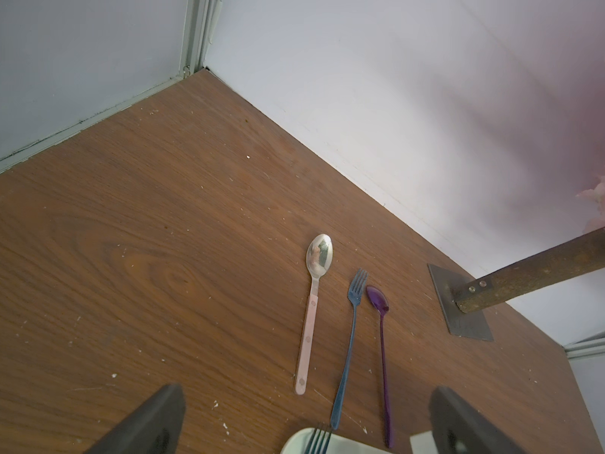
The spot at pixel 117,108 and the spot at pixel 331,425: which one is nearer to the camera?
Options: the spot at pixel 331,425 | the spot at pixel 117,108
the spot at pixel 331,425
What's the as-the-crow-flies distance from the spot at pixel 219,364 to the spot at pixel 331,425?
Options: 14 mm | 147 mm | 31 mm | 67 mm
147 mm
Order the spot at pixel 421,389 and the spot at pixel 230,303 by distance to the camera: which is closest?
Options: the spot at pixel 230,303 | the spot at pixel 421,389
the spot at pixel 230,303
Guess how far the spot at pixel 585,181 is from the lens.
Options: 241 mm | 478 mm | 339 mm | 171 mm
478 mm
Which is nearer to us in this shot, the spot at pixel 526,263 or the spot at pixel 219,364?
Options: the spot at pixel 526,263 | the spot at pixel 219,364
the spot at pixel 219,364
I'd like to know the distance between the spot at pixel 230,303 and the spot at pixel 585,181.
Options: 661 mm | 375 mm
661 mm
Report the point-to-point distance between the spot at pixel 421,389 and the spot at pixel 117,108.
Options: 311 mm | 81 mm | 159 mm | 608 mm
608 mm
